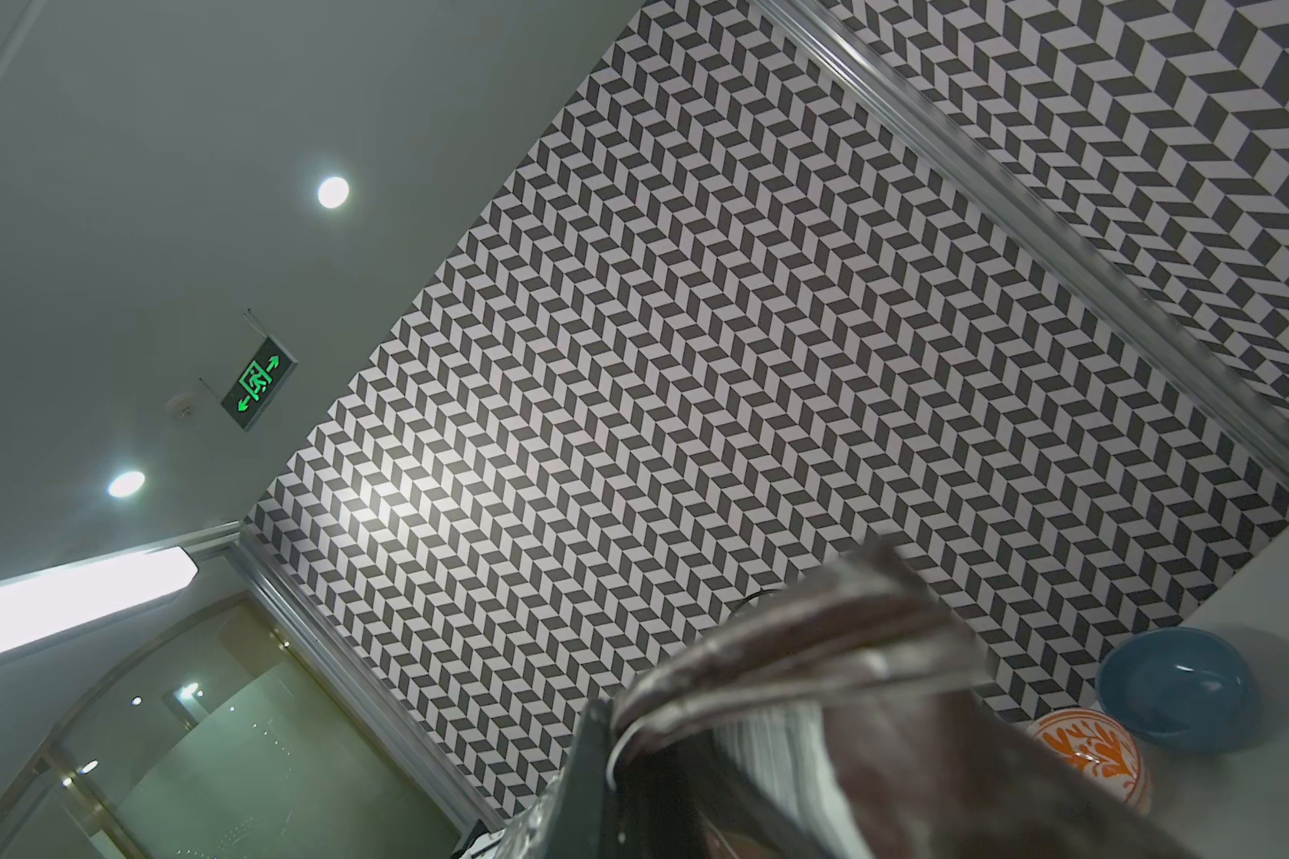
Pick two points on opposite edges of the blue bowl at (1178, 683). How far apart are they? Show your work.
Physical size ≈ 12.1 cm
Edges: (1170, 750), (1189, 628)
Apparent size = √((1189 − 1170)² + (750 − 628)²) = 123 px
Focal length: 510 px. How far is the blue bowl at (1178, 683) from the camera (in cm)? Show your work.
Depth = focal length × physical size / apparent size = 510 × 12.1 / 123 = 50.2 cm
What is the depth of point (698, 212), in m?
0.647
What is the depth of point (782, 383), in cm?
63.4
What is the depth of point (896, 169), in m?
0.609
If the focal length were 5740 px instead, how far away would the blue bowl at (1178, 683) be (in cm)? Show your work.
Depth = focal length × physical size / apparent size = 5740 × 12.1 / 123 = 564.7 cm
